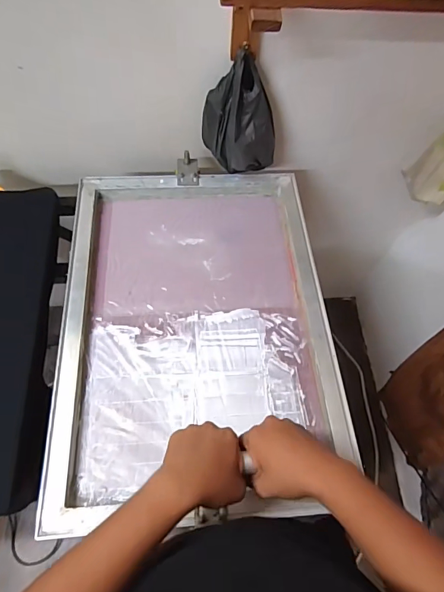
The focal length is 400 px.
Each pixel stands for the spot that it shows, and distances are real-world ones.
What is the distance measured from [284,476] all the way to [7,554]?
1.196 meters

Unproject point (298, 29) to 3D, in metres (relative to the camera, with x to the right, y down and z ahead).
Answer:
(0.193, -0.676, 1.016)

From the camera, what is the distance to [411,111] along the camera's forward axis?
1.034 meters

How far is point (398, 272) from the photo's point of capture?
51.63 inches

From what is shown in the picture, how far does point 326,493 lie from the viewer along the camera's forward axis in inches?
17.29

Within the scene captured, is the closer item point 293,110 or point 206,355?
point 206,355

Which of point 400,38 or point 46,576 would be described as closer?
point 46,576

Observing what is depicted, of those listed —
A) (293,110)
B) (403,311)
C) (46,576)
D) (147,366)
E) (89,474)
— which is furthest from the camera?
(403,311)

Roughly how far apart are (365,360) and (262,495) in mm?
1213

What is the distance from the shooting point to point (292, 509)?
1.880 ft

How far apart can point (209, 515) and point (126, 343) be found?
0.992ft

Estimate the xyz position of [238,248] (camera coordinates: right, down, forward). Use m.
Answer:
(0.034, -0.095, 0.800)

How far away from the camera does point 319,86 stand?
3.636ft

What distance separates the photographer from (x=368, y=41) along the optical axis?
3.205ft

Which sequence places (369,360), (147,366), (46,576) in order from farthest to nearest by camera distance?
1. (369,360)
2. (147,366)
3. (46,576)

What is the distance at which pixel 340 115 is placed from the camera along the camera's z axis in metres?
1.146

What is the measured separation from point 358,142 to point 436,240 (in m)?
0.360

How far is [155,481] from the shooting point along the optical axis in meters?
0.431

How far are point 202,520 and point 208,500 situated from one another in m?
0.137

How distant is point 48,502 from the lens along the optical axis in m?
0.556

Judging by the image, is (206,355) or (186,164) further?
(186,164)

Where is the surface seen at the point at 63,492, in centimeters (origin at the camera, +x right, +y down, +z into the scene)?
(-22.5, 27.8, 56.8)

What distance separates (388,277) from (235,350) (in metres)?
0.869
